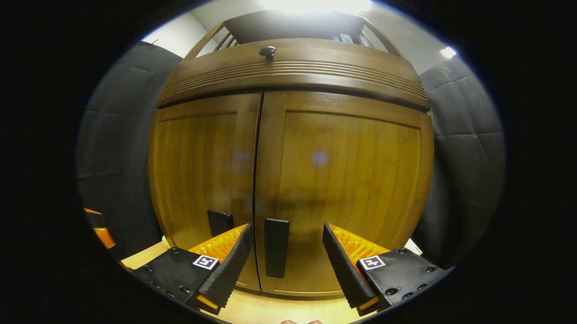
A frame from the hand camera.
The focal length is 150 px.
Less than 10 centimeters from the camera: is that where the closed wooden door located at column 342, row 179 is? no
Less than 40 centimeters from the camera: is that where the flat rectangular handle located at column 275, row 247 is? yes
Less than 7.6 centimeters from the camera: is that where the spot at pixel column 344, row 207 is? no
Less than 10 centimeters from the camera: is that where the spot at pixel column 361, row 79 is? no
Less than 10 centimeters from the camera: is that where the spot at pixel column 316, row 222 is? no
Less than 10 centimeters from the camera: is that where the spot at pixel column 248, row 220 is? no
